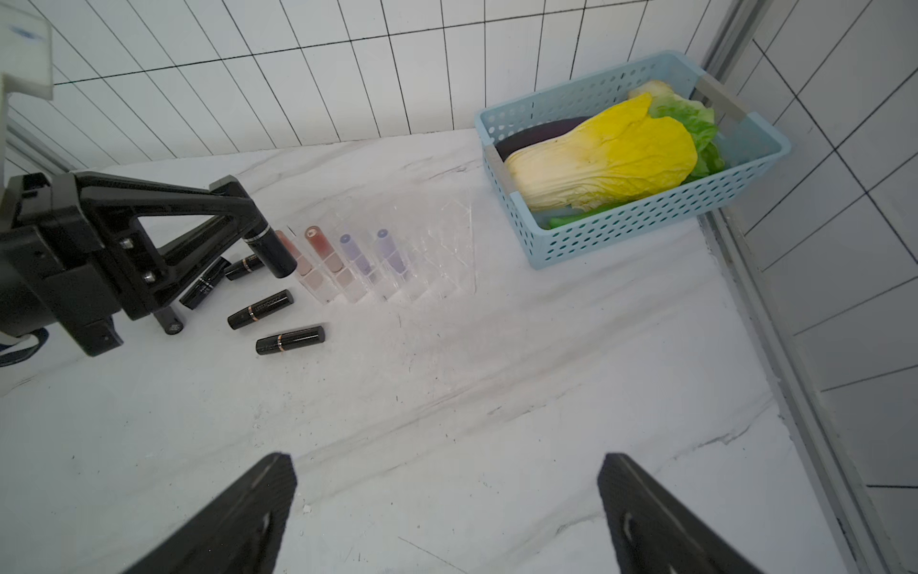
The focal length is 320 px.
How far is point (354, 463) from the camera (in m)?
0.333
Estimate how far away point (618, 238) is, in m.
0.401
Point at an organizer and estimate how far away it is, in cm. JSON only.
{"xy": [753, 144], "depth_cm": 37.0}
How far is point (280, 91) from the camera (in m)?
0.539
